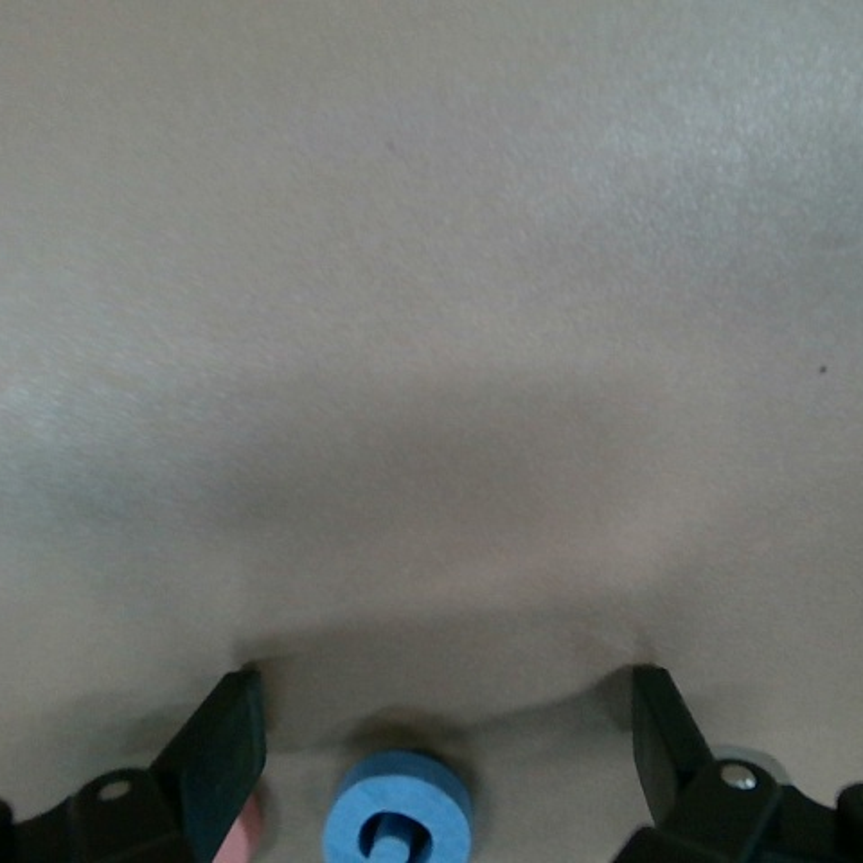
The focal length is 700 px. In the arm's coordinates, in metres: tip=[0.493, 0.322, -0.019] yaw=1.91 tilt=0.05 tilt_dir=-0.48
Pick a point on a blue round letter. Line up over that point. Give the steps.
Blue round letter: pixel (396, 813)
Spot straight below the gripper: (447, 687)
Offset right in the image ≈ -0.010 m
Offset up in the image ≈ -0.019 m
Image right, in the arm's axes = (cos(yaw), sin(yaw)) = (cos(1.91), sin(1.91)) = (-0.333, 0.943)
Image up, in the arm's axes = (-sin(yaw), cos(yaw)) = (-0.943, -0.333)
Move = offset right × image right + offset up × image up = -0.010 × (-0.333, 0.943) + (-0.019) × (-0.943, -0.333) = (0.021, -0.003) m
New position = tip + move = (0.493, 0.322) + (0.021, -0.003) = (0.514, 0.319) m
Distance to move = √(0.021² + (-0.003)²) = 0.021 m
Lined up already (within 0.02 m)? 0.021 ≥ 0.02, so no
